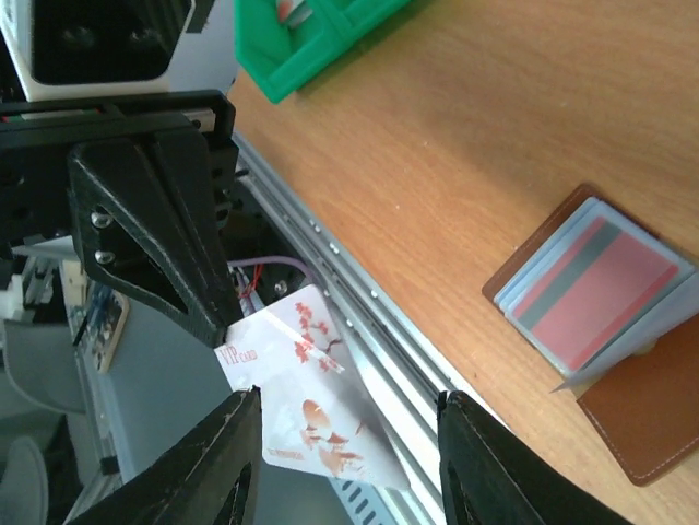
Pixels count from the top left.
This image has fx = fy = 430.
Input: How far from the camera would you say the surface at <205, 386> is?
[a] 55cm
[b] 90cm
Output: a
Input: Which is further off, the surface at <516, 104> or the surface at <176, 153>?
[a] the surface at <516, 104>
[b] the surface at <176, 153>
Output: a
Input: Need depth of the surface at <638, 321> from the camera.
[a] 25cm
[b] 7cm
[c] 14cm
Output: a
